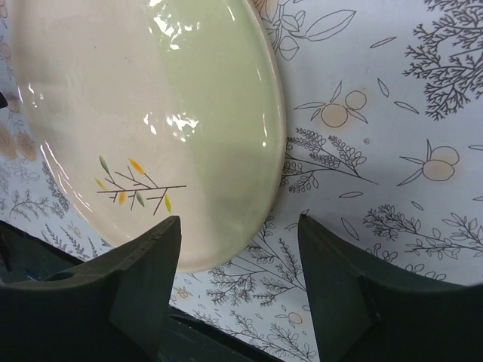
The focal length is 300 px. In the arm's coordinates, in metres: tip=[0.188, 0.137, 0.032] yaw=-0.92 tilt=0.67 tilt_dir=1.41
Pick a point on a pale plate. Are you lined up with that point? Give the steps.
Pale plate: pixel (152, 98)
Where the gripper would land if lowered straight down: (251, 211)
Error right in the picture ≈ -0.067 m
Error up in the picture ≈ 0.055 m
Picture right, in the arm's axes = (cos(yaw), sin(yaw)) = (cos(-0.92), sin(-0.92)) = (0.606, -0.796)
Picture up, in the arm's axes = (-sin(yaw), cos(yaw)) = (0.796, 0.606)
Move = error right * picture right + error up * picture up = -0.067 * (0.606, -0.796) + 0.055 * (0.796, 0.606) = (0.003, 0.087) m
New position = tip + move = (0.188, 0.137) + (0.003, 0.087) = (0.191, 0.224) m
Length of the move = sqrt(0.003^2 + 0.087^2) = 0.087 m
Lined up (within 0.02 m)? 0.087 >= 0.02, so no
